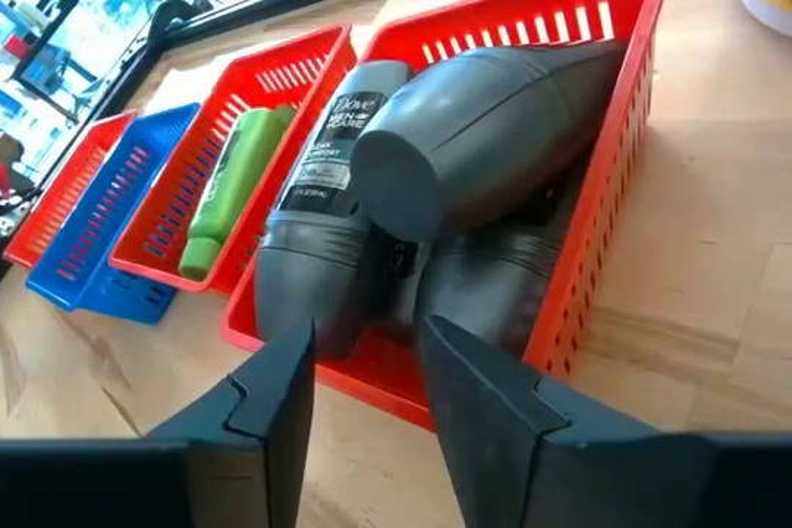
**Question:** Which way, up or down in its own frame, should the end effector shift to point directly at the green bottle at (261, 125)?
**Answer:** up

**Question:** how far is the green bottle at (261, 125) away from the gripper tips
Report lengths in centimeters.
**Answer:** 17.9 centimeters

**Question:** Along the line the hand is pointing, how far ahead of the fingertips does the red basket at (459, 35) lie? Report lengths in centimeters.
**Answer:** 12.0 centimeters

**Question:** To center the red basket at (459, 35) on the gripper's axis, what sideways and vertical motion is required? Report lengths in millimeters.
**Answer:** right 41 millimeters, then up 75 millimeters

